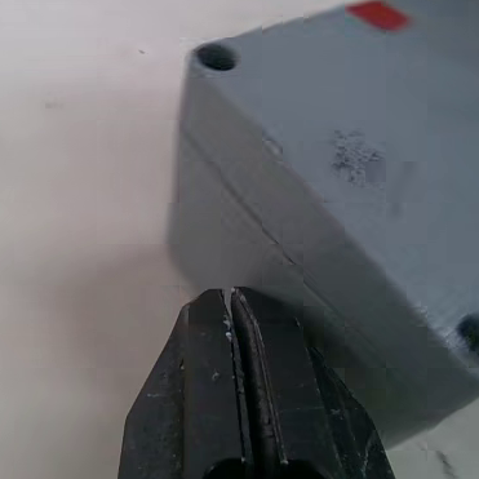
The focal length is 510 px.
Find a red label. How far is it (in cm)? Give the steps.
Pixel: (373, 12)
Opposite edges: (359, 2), (401, 27)
Apparent size = √((401 − 359)² + (27 − 2)²) = 49 px
Real size ≈ 1.0 cm
Depth = focal length × real size / apparent size = 510 × 1.0 / 49 = 10.4 cm
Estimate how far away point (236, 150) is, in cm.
8.4
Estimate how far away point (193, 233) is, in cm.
10.7
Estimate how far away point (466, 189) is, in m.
0.08
